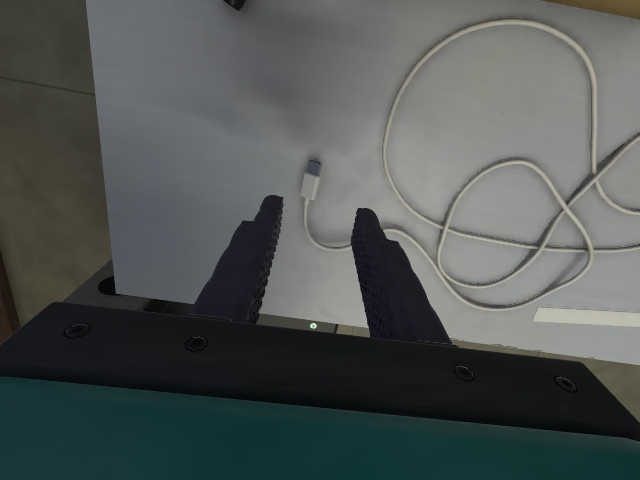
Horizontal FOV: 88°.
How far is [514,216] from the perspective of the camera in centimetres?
33.4

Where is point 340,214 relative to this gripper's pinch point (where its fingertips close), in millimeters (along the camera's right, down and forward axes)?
(22, -13, 124)

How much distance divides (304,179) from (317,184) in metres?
0.013

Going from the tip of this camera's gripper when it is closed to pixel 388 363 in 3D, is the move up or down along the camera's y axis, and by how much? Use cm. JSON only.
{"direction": "down", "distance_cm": 4.0}

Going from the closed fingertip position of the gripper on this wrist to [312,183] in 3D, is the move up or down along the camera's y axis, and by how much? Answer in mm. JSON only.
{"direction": "up", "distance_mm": 39}

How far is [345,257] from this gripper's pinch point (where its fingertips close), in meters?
0.151

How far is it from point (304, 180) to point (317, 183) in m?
0.013

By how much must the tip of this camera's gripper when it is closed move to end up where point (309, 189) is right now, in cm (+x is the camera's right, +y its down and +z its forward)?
(-0.9, -3.4, 10.1)

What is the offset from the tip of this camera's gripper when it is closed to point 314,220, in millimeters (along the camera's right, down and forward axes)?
(-4, -7, 126)

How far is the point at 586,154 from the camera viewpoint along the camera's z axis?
0.308 m

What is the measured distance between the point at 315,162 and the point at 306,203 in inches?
1.57

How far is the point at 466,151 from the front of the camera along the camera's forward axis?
306 mm

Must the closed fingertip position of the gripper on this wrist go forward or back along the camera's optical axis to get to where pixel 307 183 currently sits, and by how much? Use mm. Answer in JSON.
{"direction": "forward", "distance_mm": 100}

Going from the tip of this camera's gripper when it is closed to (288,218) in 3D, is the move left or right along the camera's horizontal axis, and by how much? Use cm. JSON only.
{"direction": "left", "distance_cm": 3.0}

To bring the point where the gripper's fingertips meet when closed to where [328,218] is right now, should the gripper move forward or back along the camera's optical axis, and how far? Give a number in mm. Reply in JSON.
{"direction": "forward", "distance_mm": 126}

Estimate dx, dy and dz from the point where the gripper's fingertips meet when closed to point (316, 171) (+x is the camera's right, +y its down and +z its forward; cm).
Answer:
(-0.2, -5.0, 9.4)

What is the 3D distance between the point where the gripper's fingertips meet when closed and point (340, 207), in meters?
0.124

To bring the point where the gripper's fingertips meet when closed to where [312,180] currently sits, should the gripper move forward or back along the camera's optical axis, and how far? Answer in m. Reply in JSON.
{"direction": "forward", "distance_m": 0.097}

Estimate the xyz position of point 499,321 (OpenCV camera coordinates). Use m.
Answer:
(0.211, 0.096, 0.391)

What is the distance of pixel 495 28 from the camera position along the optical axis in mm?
264
